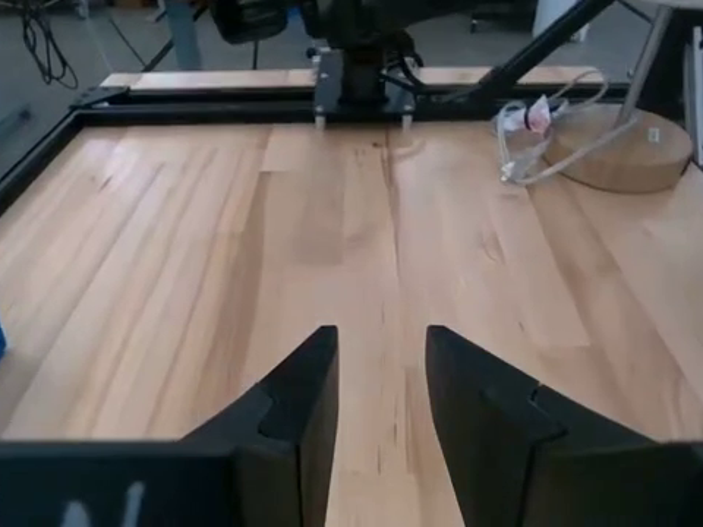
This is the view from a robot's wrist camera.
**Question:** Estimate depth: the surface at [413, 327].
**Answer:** 35.1 cm

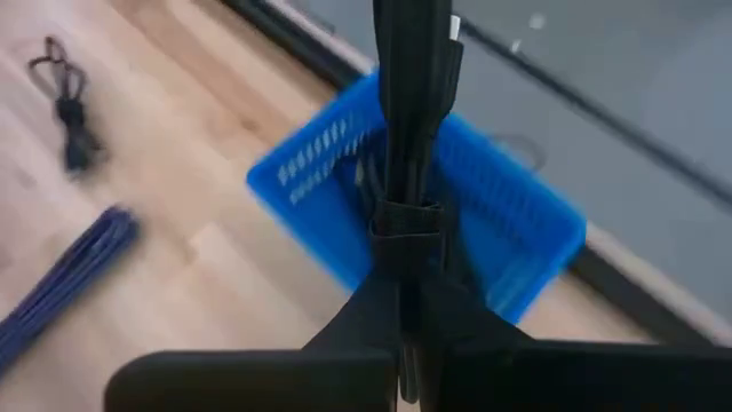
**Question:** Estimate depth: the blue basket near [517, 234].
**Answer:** 23.3 cm

